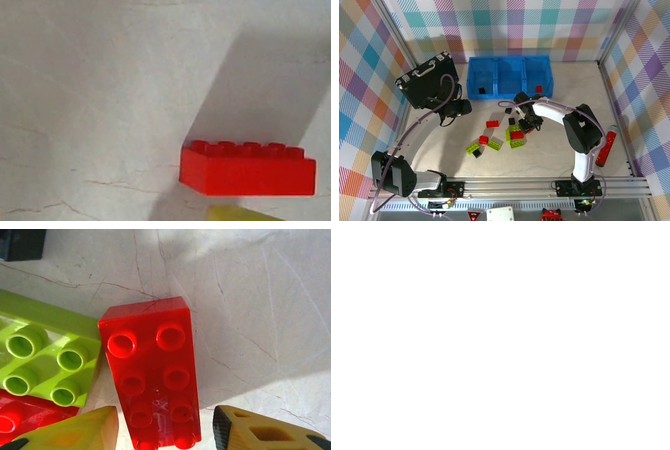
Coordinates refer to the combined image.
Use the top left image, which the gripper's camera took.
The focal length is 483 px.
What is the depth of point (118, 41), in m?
0.259
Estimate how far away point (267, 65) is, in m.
0.282
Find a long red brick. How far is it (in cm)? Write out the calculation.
Location: (249, 167)
Edges: (180, 167), (316, 171)
Span in pixels = √((316 - 180)² + (171 - 167)²) = 136 px
Real span ≈ 7.0 cm
Distance = focal length × real span / span in pixels = 483 × 7.0 / 136 = 24.9 cm
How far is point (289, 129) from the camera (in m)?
0.284
